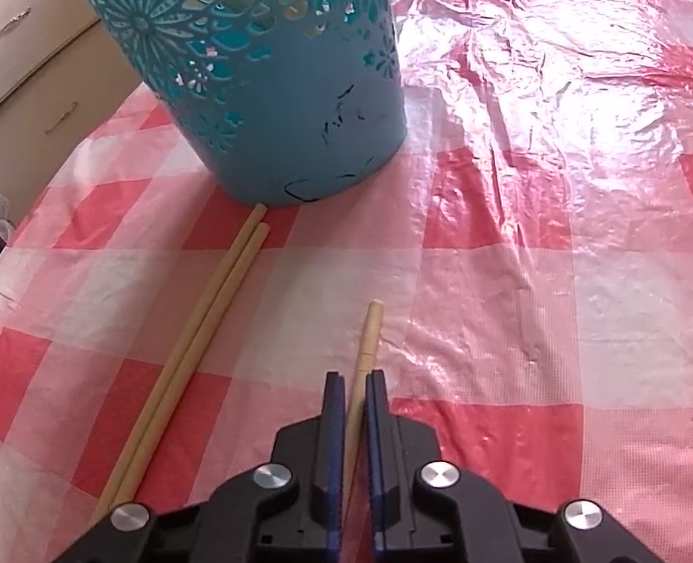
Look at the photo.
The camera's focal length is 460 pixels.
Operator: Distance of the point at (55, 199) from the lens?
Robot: 26.9cm
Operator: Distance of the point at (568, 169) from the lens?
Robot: 16.2cm
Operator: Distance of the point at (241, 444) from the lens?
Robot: 13.0cm
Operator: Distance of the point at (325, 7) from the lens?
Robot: 13.1cm
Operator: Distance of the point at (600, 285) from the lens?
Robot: 12.8cm
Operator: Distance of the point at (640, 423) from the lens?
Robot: 9.9cm
